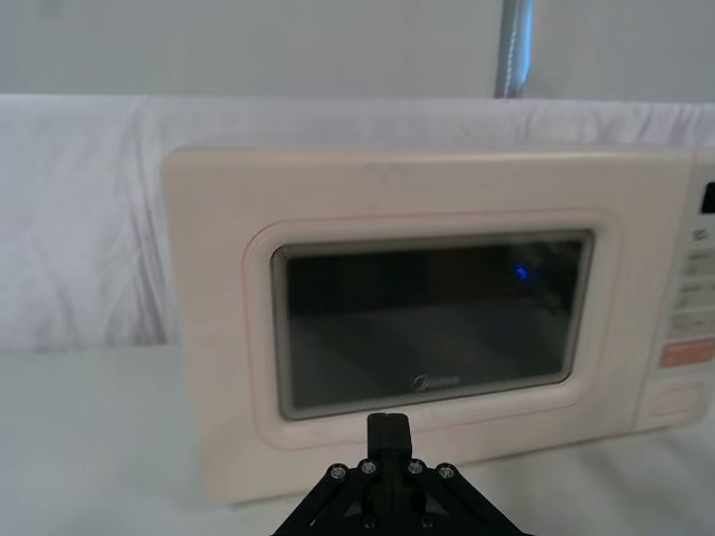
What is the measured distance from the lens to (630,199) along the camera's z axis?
0.989ft

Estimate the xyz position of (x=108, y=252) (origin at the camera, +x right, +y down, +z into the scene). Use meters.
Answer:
(-0.332, -0.022, 0.580)

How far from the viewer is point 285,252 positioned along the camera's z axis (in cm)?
25.7

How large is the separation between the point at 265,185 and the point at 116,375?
0.38m

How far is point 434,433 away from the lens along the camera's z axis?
32.6 cm

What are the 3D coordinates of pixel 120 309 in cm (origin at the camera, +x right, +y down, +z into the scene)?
(-33.1, 5.6, 60.5)

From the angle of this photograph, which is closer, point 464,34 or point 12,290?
point 12,290

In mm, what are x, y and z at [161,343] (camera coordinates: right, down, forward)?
(-285, 106, 631)

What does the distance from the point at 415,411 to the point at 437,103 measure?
17.47 inches

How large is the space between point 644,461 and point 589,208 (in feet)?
0.73

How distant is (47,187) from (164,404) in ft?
1.06

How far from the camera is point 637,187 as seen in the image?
0.30 meters

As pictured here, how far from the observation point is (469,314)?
308 millimetres

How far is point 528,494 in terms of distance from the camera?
1.081 ft

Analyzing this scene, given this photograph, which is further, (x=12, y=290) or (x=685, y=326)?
(x=12, y=290)

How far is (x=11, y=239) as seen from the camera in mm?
551

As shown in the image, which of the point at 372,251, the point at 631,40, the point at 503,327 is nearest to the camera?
the point at 372,251

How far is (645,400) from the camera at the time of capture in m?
0.37

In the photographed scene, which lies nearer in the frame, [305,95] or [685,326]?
[685,326]

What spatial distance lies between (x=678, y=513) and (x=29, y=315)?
0.73 meters

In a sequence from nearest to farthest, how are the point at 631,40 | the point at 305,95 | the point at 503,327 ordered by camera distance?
the point at 503,327
the point at 305,95
the point at 631,40

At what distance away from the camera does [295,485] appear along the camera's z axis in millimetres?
312

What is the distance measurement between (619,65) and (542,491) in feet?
3.00
